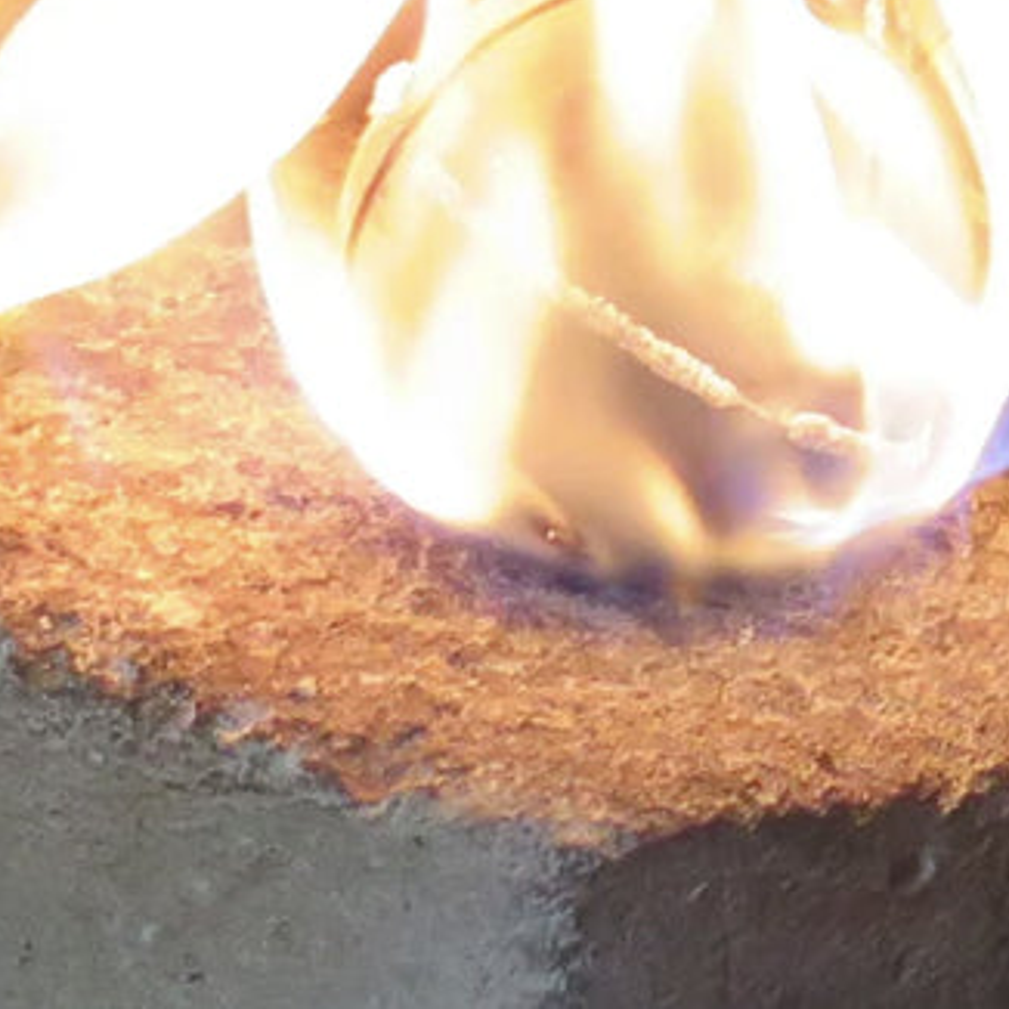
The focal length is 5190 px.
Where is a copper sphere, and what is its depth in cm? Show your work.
Pixel: (611, 301)
Edges: (419, 78), (815, 555)
Apparent span = √((815 - 419)² + (555 - 78)²) = 620 px
True span ≈ 7.6 cm
Depth = focal length · true span / apparent span = 5190 · 7.6 / 620 = 63.6 cm
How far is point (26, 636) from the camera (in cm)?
64.6
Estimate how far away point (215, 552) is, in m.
0.666
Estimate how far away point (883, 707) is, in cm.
62.7
